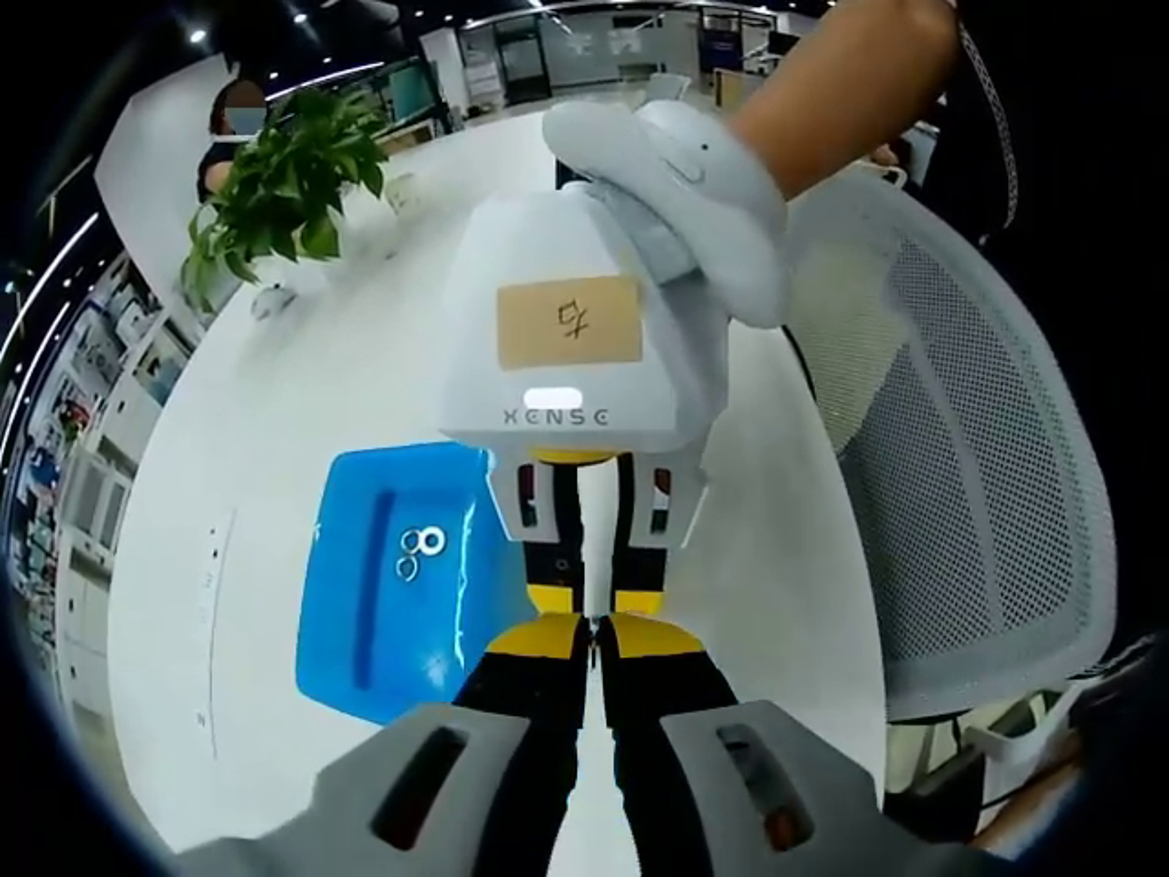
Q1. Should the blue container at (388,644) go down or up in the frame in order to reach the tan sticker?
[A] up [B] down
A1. A

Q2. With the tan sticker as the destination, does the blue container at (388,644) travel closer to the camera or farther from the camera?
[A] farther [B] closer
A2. B

